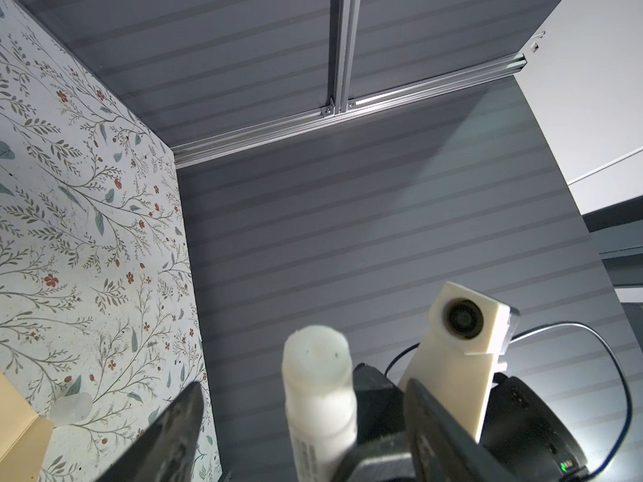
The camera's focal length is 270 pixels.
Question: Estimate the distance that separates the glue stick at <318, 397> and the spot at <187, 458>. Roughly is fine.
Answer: 5 centimeters.

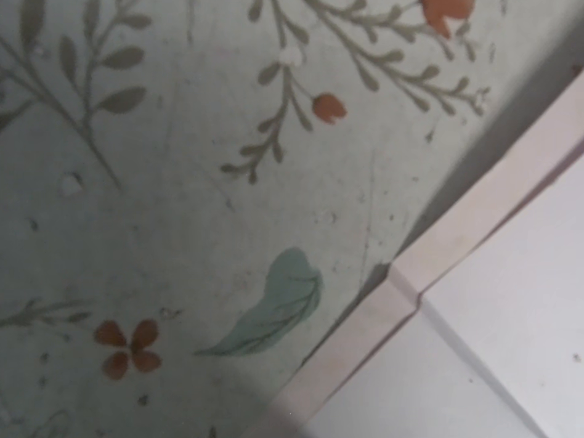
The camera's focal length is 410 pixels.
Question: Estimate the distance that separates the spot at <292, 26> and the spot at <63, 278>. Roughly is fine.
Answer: 6 centimeters.

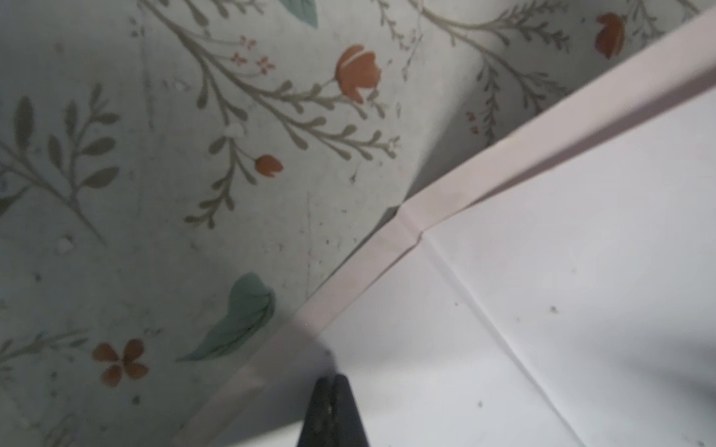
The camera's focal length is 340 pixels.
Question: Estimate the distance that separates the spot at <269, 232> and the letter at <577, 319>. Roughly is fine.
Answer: 9 centimeters.

